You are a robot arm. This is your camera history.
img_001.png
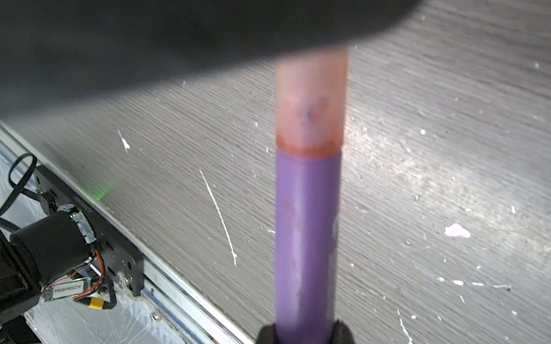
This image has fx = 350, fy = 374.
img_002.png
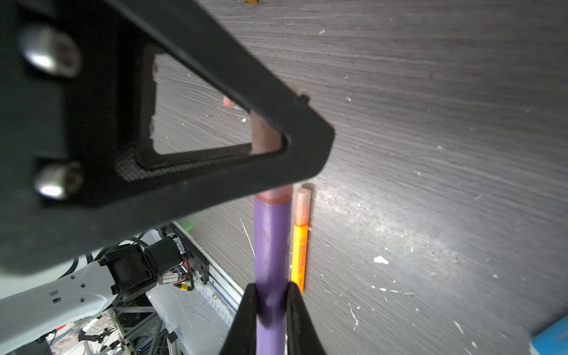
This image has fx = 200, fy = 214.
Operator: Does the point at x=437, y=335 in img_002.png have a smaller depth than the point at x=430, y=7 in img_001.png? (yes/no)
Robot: No
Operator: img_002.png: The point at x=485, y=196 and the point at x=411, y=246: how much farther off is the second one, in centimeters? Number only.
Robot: 3.3
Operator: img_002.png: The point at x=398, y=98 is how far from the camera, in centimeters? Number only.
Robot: 13.7
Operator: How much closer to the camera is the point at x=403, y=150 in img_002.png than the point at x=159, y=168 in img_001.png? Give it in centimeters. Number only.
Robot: 16.3
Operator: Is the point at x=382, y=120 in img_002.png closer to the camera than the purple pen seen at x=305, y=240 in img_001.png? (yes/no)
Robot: No
